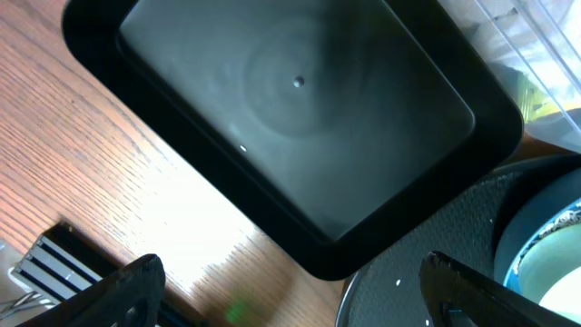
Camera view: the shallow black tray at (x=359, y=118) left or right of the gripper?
right
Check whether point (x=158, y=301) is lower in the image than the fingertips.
yes
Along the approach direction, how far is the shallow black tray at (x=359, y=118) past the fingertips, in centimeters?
~15.6 centimeters
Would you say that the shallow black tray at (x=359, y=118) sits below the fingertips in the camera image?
no
